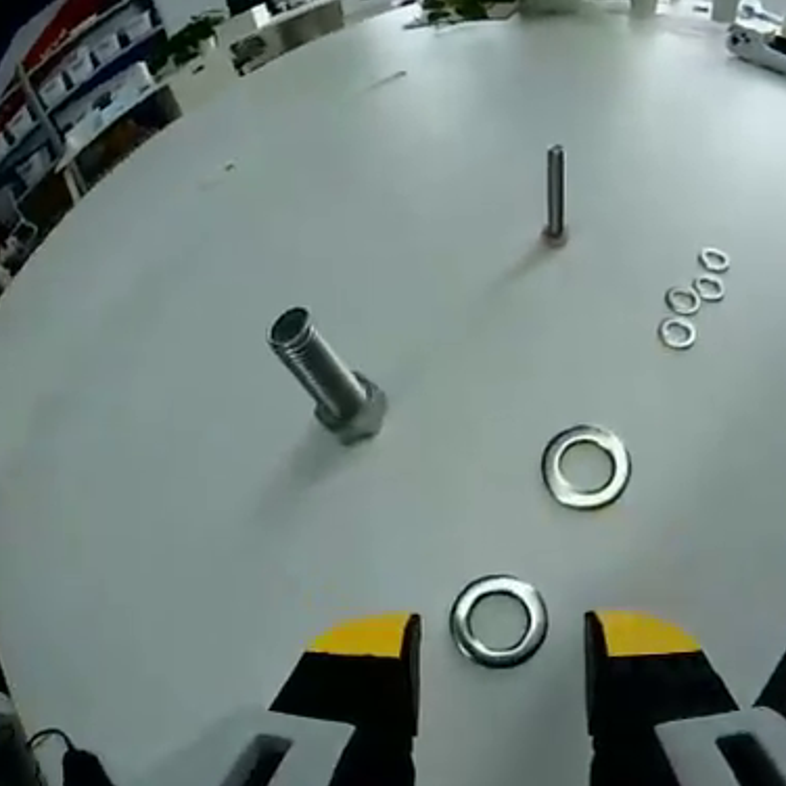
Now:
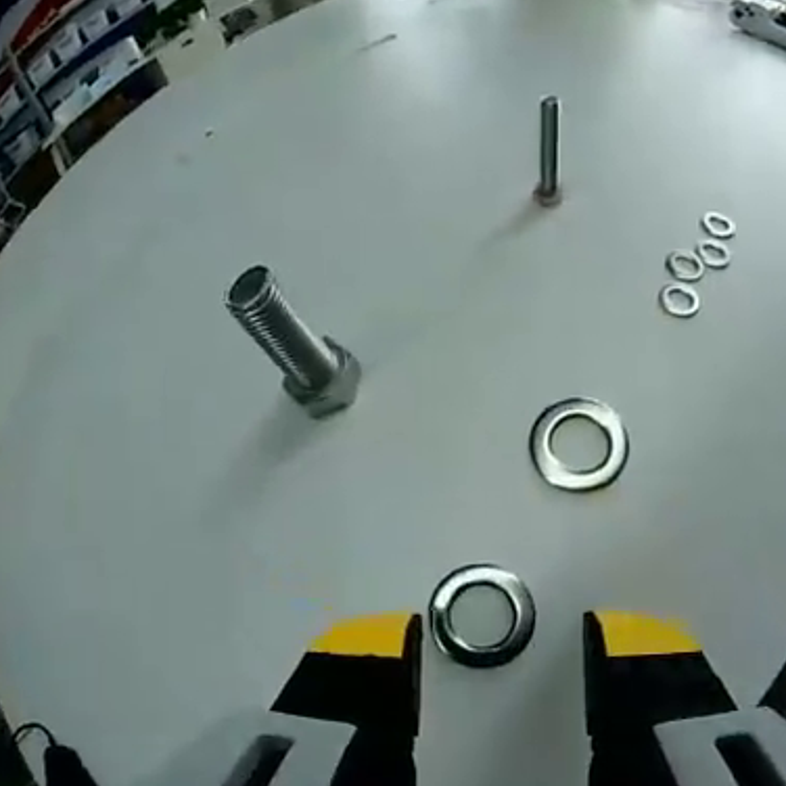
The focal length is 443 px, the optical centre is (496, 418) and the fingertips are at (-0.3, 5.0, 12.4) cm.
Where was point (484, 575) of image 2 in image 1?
[502, 585]
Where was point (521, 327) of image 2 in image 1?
[531, 361]
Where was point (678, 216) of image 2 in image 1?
[677, 251]
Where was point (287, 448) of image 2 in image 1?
[319, 471]
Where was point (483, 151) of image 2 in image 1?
[493, 191]
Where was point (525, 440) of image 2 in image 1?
[537, 463]
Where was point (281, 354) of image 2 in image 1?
[315, 387]
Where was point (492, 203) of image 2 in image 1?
[502, 243]
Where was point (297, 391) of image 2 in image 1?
[329, 420]
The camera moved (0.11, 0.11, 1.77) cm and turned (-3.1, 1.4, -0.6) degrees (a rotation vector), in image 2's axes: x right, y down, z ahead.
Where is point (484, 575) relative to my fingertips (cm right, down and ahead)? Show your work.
Match in image 1: (502, 585)
Lens distortion: too large to triangulate
Estimated depth ≈ 14.6 cm
Right of the camera ≈ -0.4 cm
Down from the camera ≈ 5.4 cm
From the fingertips = (right, down, depth) - fingertips = (-0.4, 5.4, 14.6) - (-0.3, 5.0, 12.4) = (-0.1, 0.4, 2.2) cm
Would the fingertips close on that exact spot? no
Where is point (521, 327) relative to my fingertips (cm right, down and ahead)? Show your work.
Match in image 1: (531, 361)
Lens distortion: small
Corrected for the turn = (531, 361) rotated by (3.1, -1.4, 0.6) degrees = (521, 337)
Shift in y = 337 - 327 = 10 px
Pixels from centre = 337 - 418 = -81 px
Depth = (focal length * move down - pixels from centre * move ahead) / shift = (443 * 0.11 - (-81) * 1.77) / 10 = (48.73 - (-143.37)) / 10 = 192.1 / 10 = 19.2 cm
Right of the camera = (x - centre x) * depth / focal length = (521 - 496) * 19.2 / 443 = 1.1 cm
Down from the camera = (y - centre y) * depth / focal length = (327 - 418) * 19.2 / 443 = -3.9 cm
From the fingertips = (right, down, depth) - fingertips = (1.1, -3.9, 19.2) - (-0.3, 5.0, 12.4) = (1.4, -8.9, 6.8) cm
Would the fingertips close on that exact spot? no
